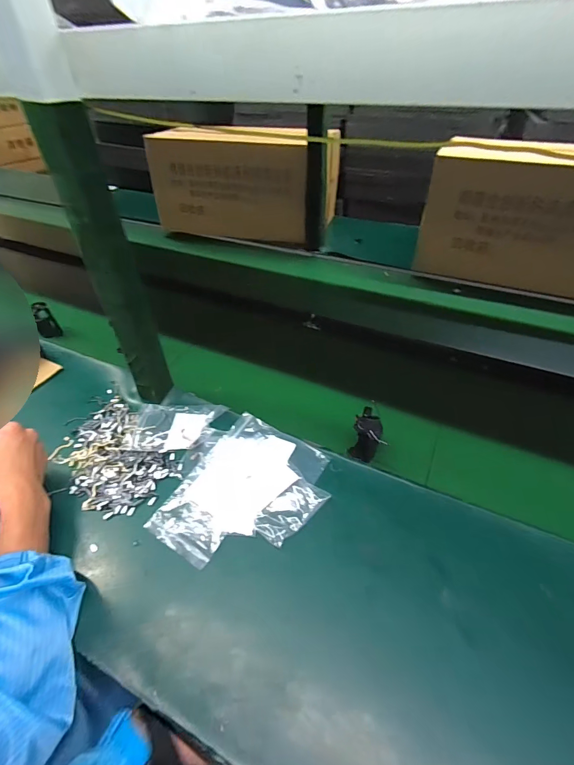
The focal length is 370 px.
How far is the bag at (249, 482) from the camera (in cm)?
49.5
